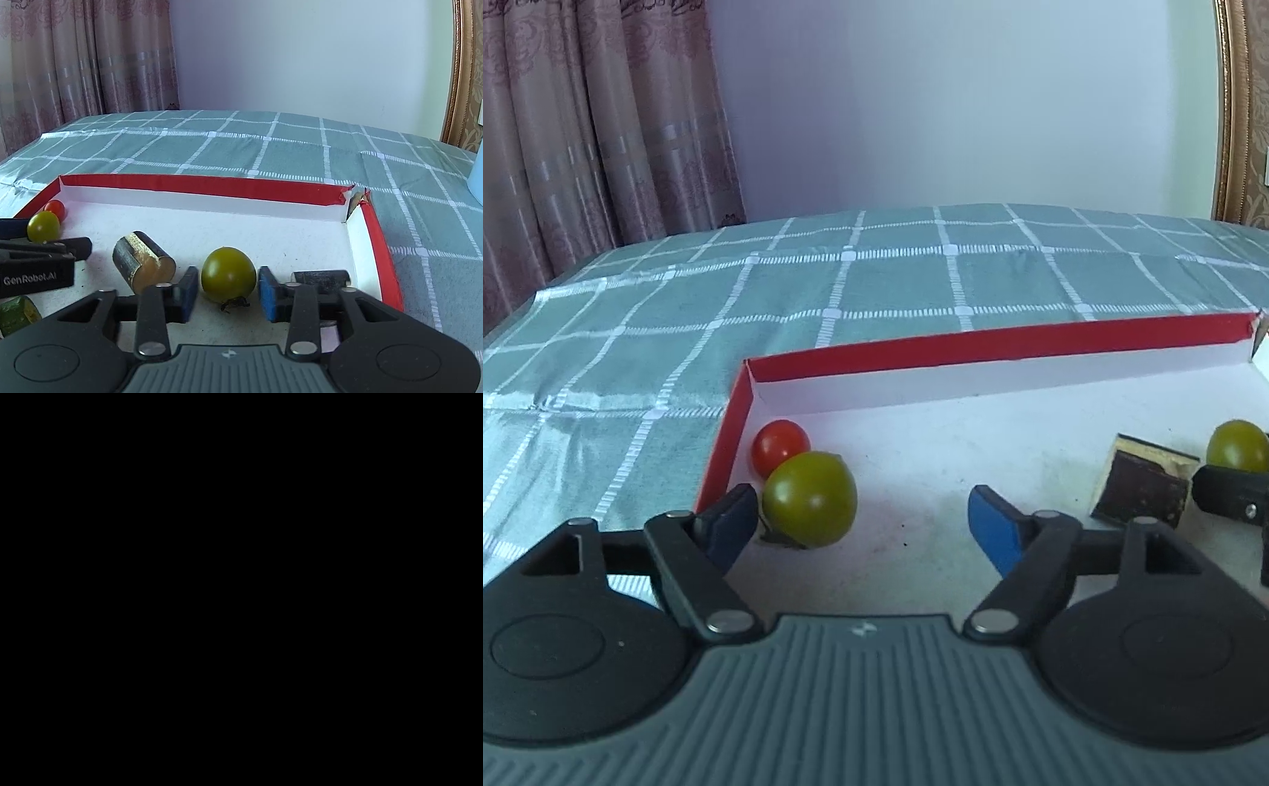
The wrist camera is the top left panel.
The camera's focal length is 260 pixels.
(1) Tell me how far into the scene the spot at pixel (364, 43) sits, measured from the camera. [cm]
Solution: Approximately 76.9 centimeters.
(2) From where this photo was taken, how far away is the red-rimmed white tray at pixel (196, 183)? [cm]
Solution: Approximately 23.8 centimeters.
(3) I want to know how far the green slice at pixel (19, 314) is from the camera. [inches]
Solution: Approximately 4.2 inches.
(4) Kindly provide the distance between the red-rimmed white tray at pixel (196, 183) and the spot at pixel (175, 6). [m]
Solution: Approximately 1.269 meters.
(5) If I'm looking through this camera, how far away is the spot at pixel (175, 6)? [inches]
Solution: Approximately 40.2 inches.
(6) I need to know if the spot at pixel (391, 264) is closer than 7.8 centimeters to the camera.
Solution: No.
